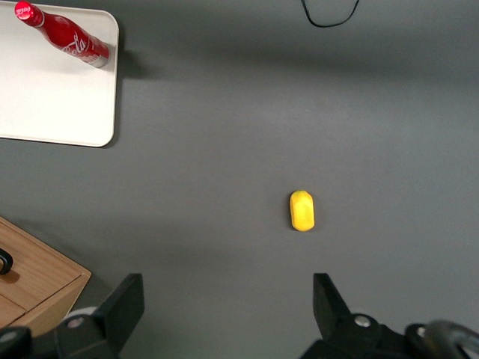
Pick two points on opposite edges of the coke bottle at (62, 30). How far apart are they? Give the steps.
Actual size ≈ 4.9 cm
Edges: (54, 46), (69, 19)
Apparent size = √((69 - 54)² + (46 - 19)²) = 31 px
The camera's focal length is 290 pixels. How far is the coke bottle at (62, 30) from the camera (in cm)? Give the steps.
Distance = focal length · actual size / apparent size = 290 · 4.9 / 31 = 45.8 cm
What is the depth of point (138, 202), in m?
0.607
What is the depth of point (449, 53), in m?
0.561
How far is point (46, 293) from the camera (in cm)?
50.9
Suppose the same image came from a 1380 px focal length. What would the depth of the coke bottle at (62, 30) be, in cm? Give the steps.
Distance = focal length · actual size / apparent size = 1380 · 4.9 / 31 = 218.1 cm
